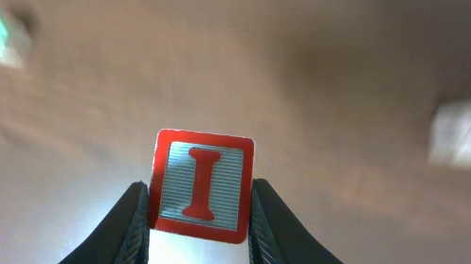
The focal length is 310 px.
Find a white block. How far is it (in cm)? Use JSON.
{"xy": [464, 140], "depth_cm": 20.3}
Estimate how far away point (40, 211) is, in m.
0.26
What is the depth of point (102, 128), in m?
0.27
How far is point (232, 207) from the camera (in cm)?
8.7
